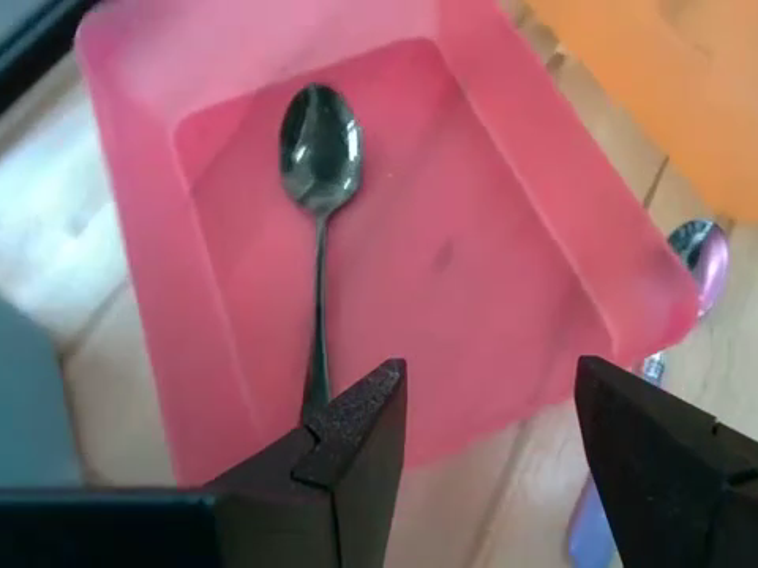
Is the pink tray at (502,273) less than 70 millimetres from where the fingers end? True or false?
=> false
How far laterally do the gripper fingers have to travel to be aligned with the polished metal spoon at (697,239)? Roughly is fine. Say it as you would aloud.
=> right: one hundred seven millimetres
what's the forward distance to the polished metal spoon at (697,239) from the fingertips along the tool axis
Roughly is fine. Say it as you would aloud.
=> one hundred thirty-six millimetres
